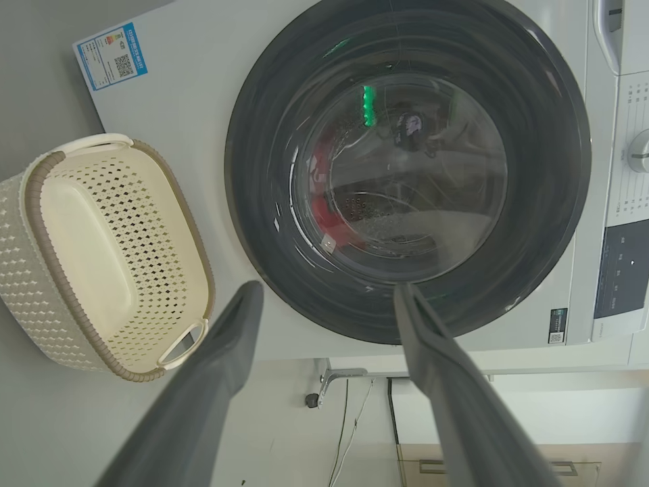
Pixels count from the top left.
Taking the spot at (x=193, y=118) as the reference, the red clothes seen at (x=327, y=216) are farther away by 3 inches.
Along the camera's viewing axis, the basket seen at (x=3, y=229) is 12 inches out.
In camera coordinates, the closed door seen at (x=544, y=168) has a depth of 16 inches.
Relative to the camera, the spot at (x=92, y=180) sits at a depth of 18 inches.
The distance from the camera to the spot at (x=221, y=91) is 18 inches.
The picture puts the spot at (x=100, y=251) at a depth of 21 inches.
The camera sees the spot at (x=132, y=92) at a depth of 19 inches.
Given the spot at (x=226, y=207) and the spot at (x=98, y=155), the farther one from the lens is the spot at (x=226, y=207).
